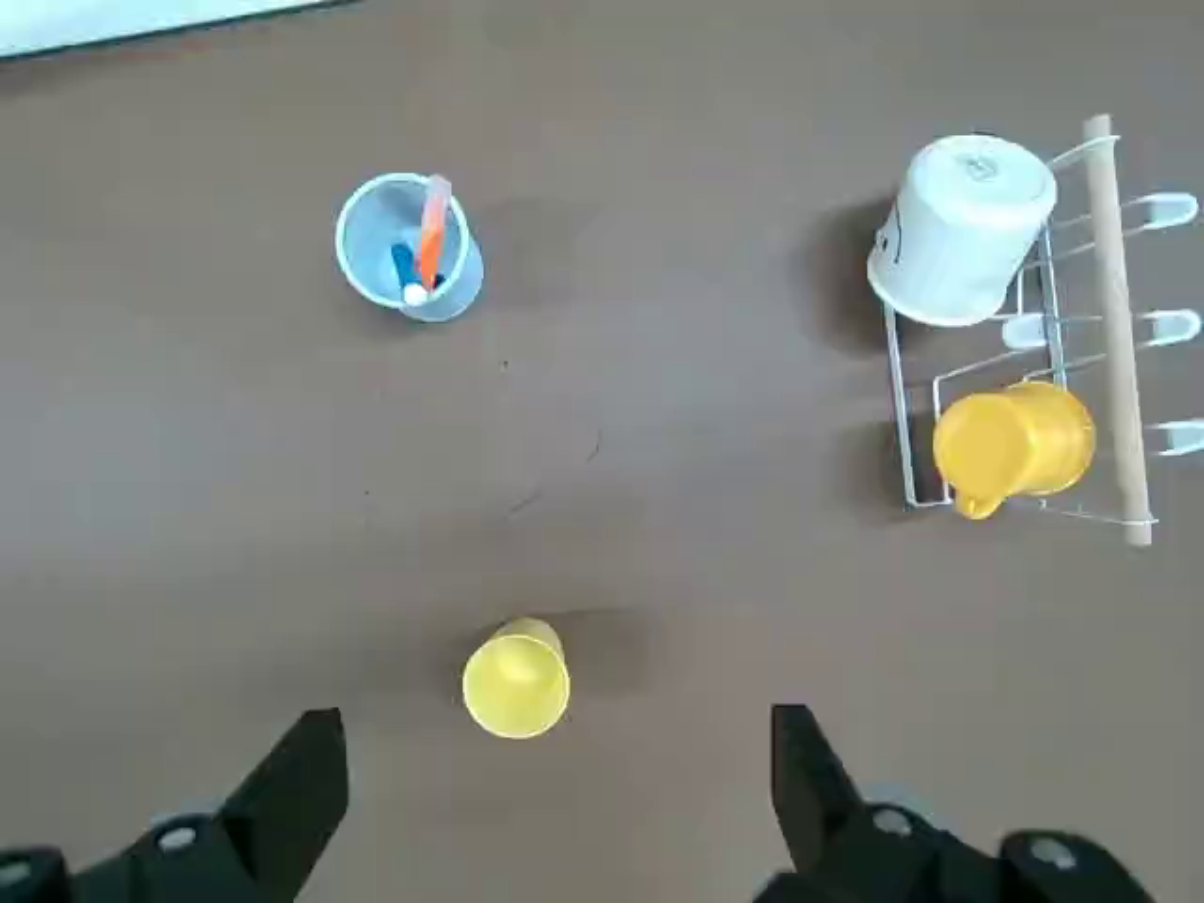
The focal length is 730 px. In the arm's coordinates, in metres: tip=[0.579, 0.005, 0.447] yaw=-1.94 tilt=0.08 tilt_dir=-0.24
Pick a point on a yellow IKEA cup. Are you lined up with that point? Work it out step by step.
Yellow IKEA cup: at (1022, 441)
Spot straight below the gripper: (601, 501)
Offset right in the picture ≈ 0.251 m
Offset up in the picture ≈ 0.051 m
Picture right, in the arm's axes = (cos(yaw), sin(yaw)) = (cos(-1.94), sin(-1.94)) = (-0.361, -0.933)
Picture up, in the arm's axes = (-sin(yaw), cos(yaw)) = (0.933, -0.361)
Move = offset right · picture right + offset up · picture up = 0.251 · (-0.361, -0.933) + 0.051 · (0.933, -0.361) = (-0.043, -0.253) m
Goal = tip + move = (0.579, 0.005) + (-0.043, -0.253) = (0.536, -0.248) m
Distance to move = √((-0.043)² + (-0.253)²) = 0.257 m
Lined up (within 0.02 m)? 0.257 ≥ 0.02, so no
